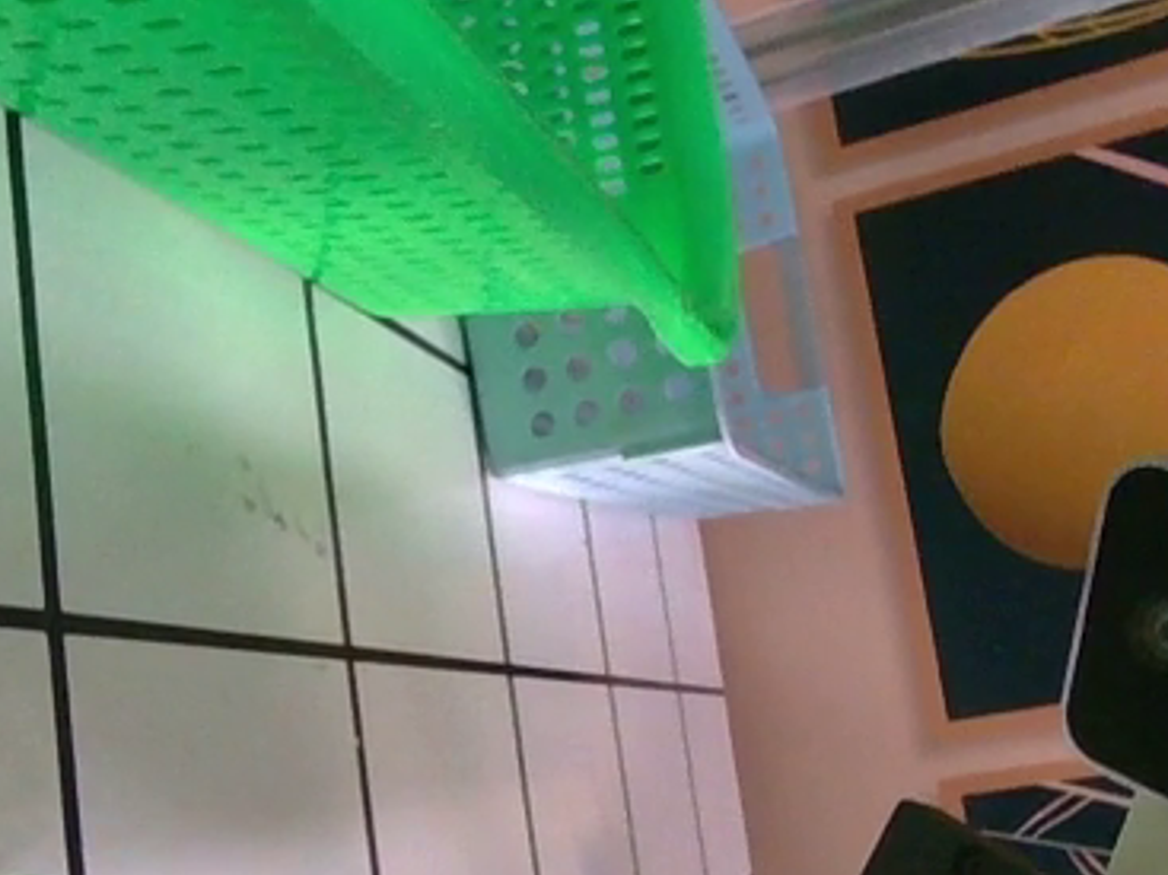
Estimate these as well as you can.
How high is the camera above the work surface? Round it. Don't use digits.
Sixteen centimetres.
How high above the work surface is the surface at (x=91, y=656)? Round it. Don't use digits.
Zero centimetres.
